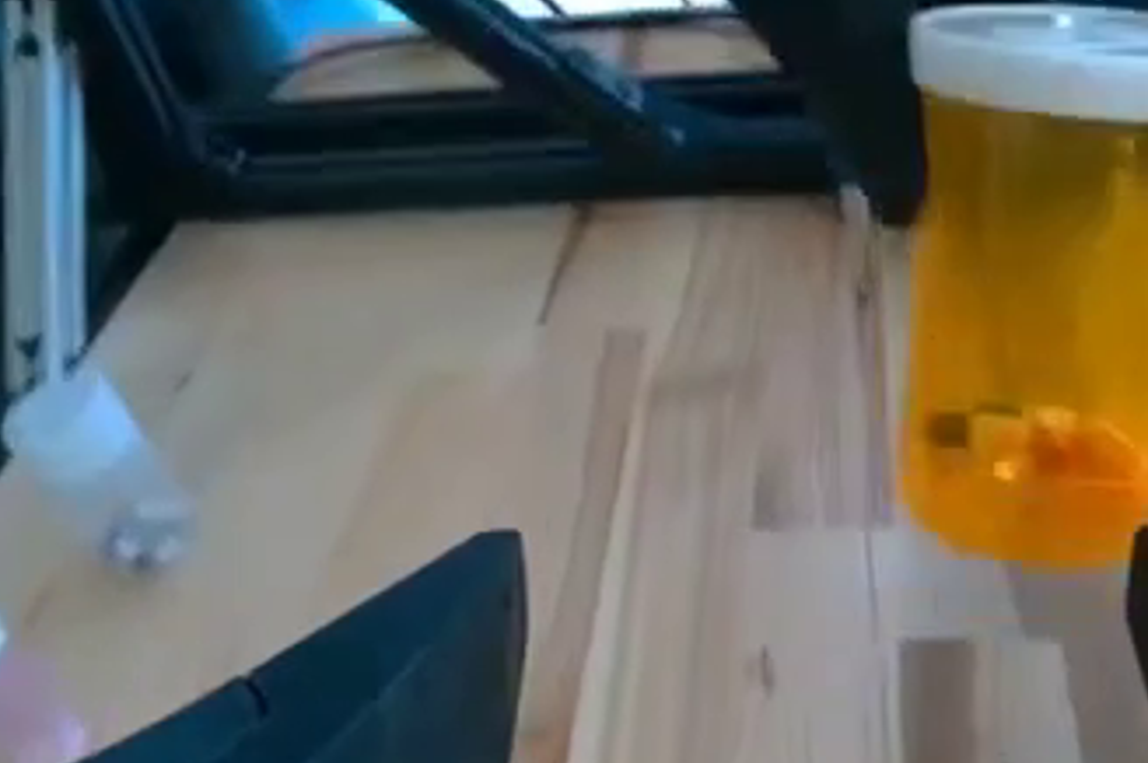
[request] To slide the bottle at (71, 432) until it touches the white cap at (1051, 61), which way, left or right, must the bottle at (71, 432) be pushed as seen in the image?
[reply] right
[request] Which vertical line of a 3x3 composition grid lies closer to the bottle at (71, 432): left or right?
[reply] left
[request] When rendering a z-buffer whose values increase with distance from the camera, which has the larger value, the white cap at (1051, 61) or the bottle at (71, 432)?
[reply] the bottle
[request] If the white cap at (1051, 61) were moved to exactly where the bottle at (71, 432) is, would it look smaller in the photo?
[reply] yes
